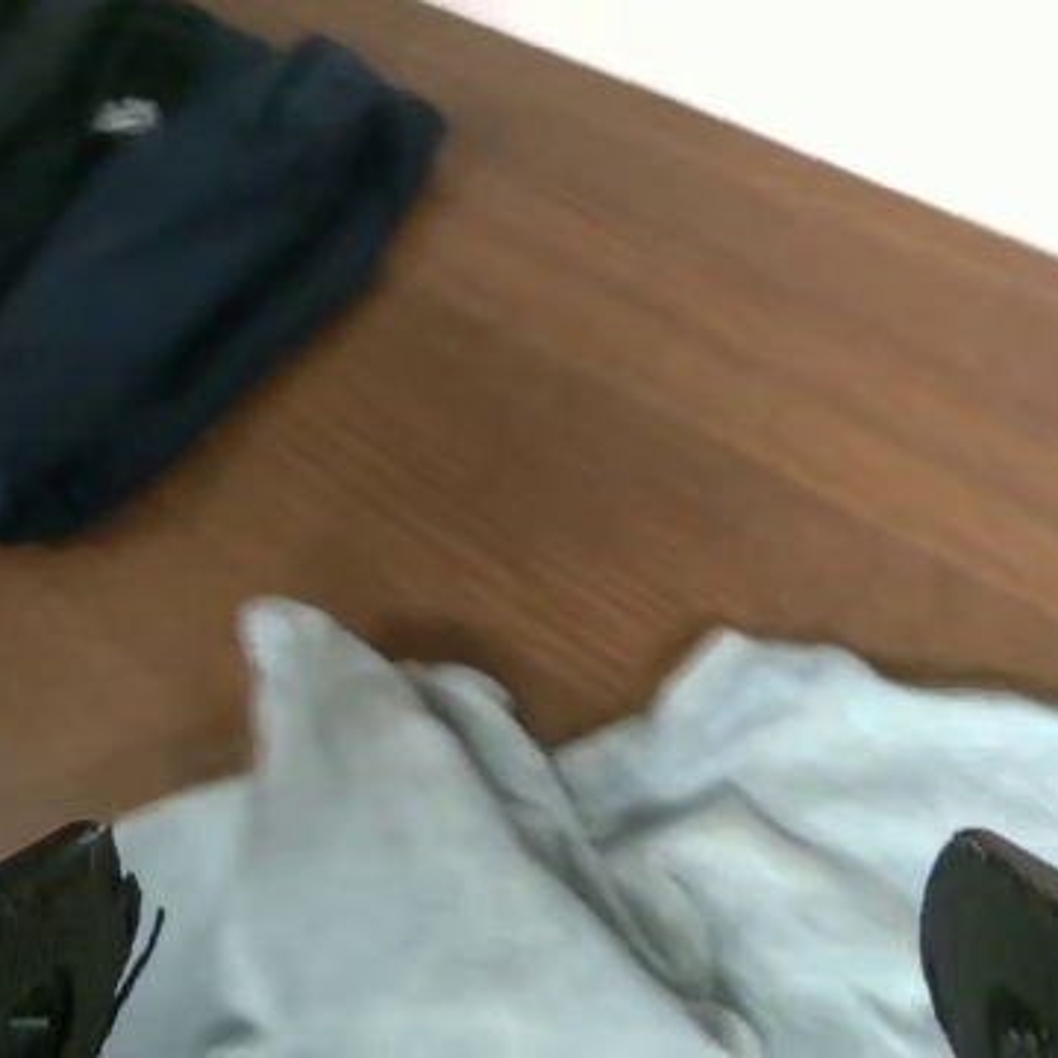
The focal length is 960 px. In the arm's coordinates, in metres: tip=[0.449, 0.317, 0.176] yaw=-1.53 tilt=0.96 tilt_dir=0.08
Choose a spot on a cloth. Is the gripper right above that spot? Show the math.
Cloth: at (1, 233)
Spot straight below the gripper: (559, 1003)
Gap right in the image ≈ -0.197 m
Gap up in the image ≈ 0.243 m
Image right, in the arm's axes = (cos(yaw), sin(yaw)) = (cos(-1.53), sin(-1.53)) = (0.041, -0.999)
Image up, in the arm's axes = (-sin(yaw), cos(yaw)) = (0.999, 0.041)
Move = gap right × image right + gap up × image up = -0.197 × (0.041, -0.999) + 0.243 × (0.999, 0.041) = (0.235, 0.207) m
Goal = tip + move = (0.449, 0.317) + (0.235, 0.207) = (0.684, 0.524) m
Length of the move = √(0.235² + 0.207²) = 0.313 m
Lined up (within 0.02 m)? 0.313 ≥ 0.02, so no
